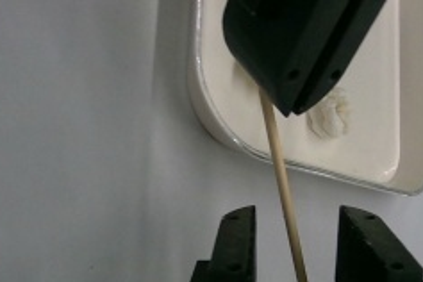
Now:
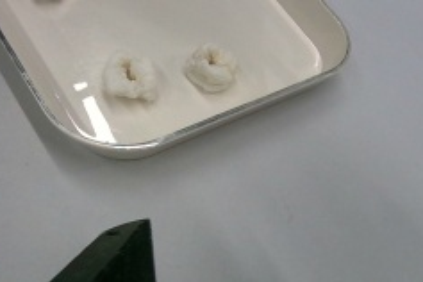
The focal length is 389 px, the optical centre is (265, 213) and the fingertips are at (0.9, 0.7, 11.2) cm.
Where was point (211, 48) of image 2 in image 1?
[345, 99]
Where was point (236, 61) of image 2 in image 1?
[352, 126]
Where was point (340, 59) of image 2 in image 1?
[413, 188]
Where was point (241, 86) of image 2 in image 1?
[337, 144]
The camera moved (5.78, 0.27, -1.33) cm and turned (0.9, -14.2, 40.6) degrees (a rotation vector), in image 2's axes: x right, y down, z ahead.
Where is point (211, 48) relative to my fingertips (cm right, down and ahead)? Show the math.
Match in image 1: (345, 99)
Lens distortion: small
Corrected for the turn = (345, 99) rotated by (-0.9, 14.2, -40.6) degrees = (344, 40)
Parallax in x = 344 − 211 = 133 px
Pixels from centre = 344 − 265 = 79 px
Depth = (focal length × move right − pixels from centre × move ahead) ÷ parallax = (389 × 5.78 − 79 × (-1.33)) ÷ 133 = (2248.42 − (-105.07)) ÷ 133 = 2353.49 ÷ 133 = 17.7 cm
Right of the camera = (x − centre x) × depth ÷ focal length = (211 − 265) × 17.7 ÷ 389 = -2.5 cm
Down from the camera = (y − centre y) × depth ÷ focal length = (48 − 213) × 17.7 ÷ 389 = -7.5 cm
Offset = (right, down, depth) − fingertips = (-2.5, -7.5, 17.7) − (0.9, 0.7, 11.2) = (-3.4, -8.2, 6.5) cm
Between the fingers? no
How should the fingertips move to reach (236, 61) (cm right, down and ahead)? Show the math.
Match in image 1: (352, 126)
Lens distortion: small
Corrected for the turn = (352, 126) rotated by (-0.9, 14.2, -40.6) degrees = (368, 55)
Parallax in x = 368 − 236 = 132 px
Pixels from centre = 368 − 265 = 103 px
Depth = (focal length × move right − pixels from centre × move ahead) ÷ parallax = (389 × 5.78 − 103 × (-1.33)) ÷ 132 = (2248.42 − (-136.99)) ÷ 132 = 2385.41 ÷ 132 = 18.1 cm
Right of the camera = (x − centre x) × depth ÷ focal length = (236 − 265) × 18.1 ÷ 389 = -1.3 cm
Down from the camera = (y − centre y) × depth ÷ focal length = (61 − 213) × 18.1 ÷ 389 = -7.1 cm
Offset = (right, down, depth) − fingertips = (-1.3, -7.1, 18.1) − (0.9, 0.7, 11.2) = (-2.2, -7.8, 6.9) cm
Between the fingers? no
